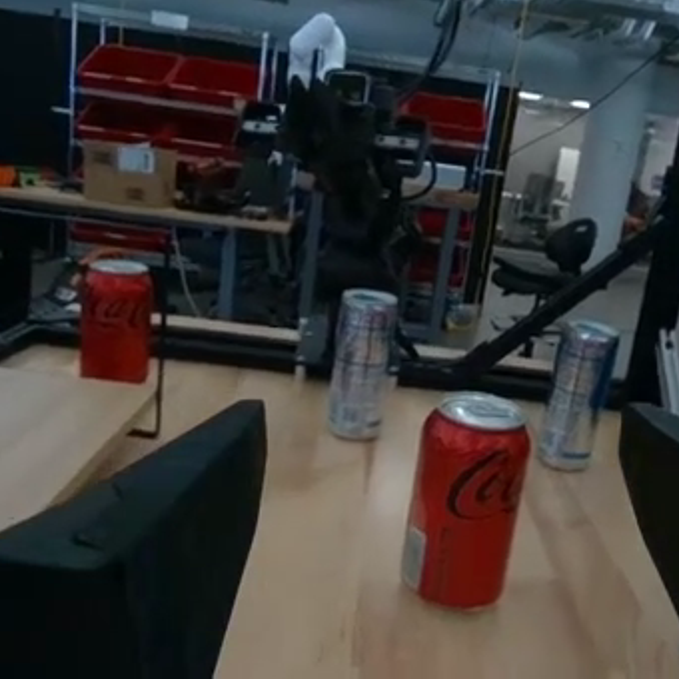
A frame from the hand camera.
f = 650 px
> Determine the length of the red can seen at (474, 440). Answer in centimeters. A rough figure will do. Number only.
13
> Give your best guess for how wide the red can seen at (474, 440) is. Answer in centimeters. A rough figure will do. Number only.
6
